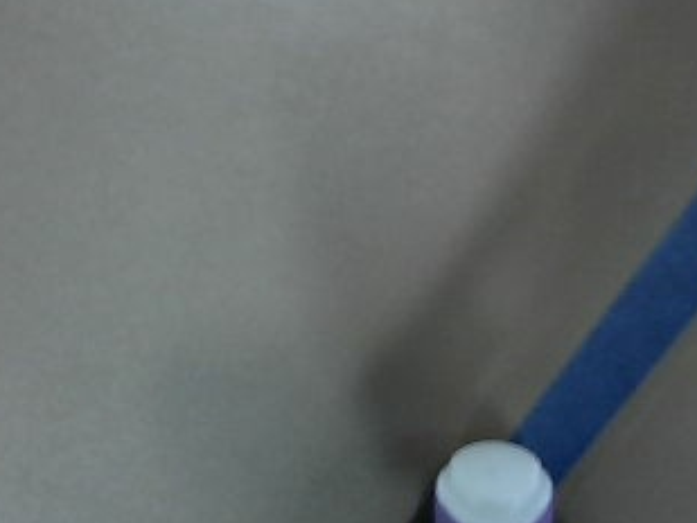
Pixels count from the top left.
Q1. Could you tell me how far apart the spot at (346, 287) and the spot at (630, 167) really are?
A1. around 4.0 cm

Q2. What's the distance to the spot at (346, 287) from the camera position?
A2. around 14.0 cm

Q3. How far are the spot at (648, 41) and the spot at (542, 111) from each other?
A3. around 1.4 cm

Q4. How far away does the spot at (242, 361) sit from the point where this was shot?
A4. around 14.9 cm

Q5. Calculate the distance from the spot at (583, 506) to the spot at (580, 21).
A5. around 7.4 cm

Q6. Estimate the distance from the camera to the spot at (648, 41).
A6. around 11.7 cm

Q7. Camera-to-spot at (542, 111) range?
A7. around 12.3 cm

